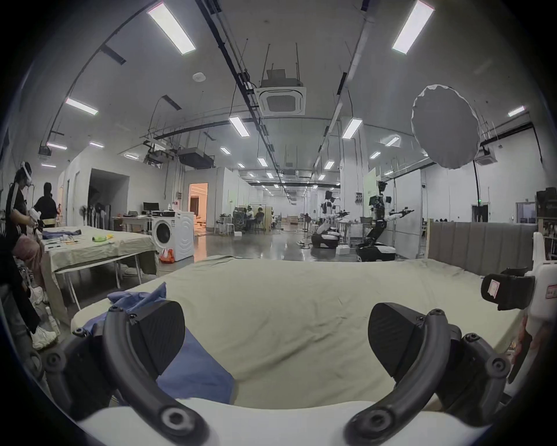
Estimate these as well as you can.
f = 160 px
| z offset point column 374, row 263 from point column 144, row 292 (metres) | 0.65 |
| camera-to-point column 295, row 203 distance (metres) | 8.75 |
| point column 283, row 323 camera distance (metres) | 0.45 |
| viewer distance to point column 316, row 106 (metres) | 5.48 |
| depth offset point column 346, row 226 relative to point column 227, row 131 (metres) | -3.05 |
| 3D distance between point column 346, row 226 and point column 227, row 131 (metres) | 7.30 |
